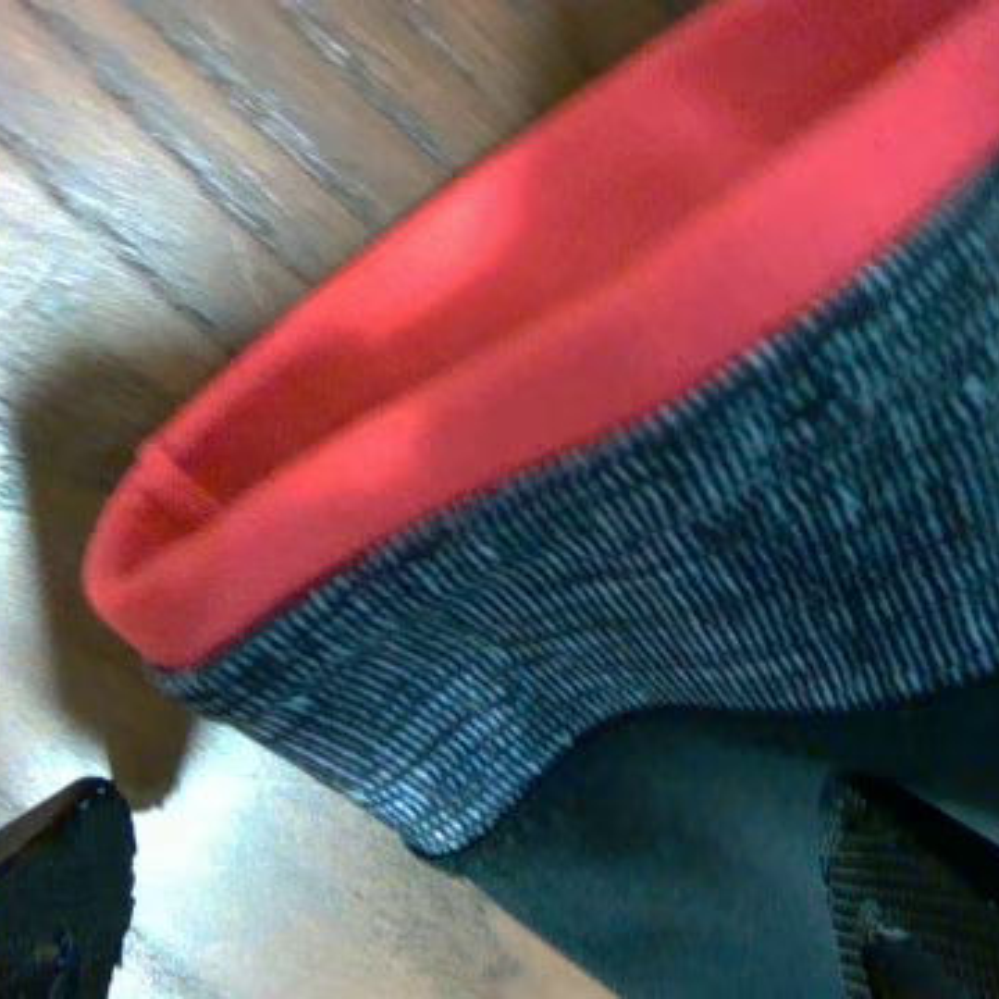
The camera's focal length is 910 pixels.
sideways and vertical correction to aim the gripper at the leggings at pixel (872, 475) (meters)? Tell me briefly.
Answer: Move 0.030 m right and 0.046 m up to align with the leggings at pixel (872, 475).
